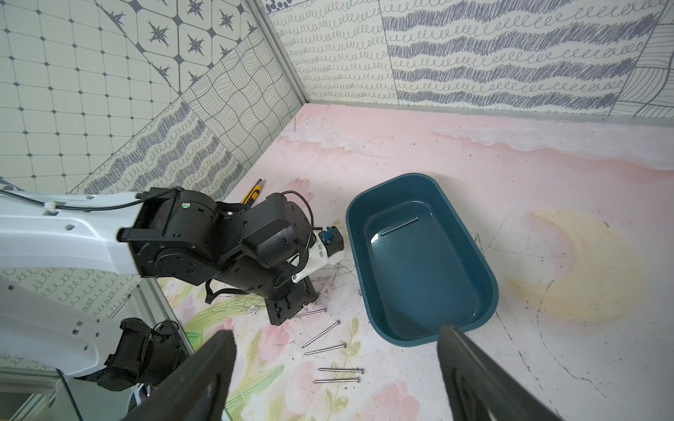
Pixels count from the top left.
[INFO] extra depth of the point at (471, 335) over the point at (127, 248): 10.4 cm
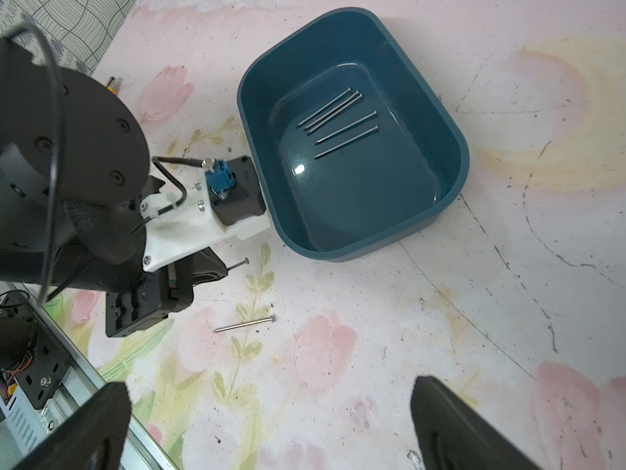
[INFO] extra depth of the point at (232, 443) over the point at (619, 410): 5.5 cm
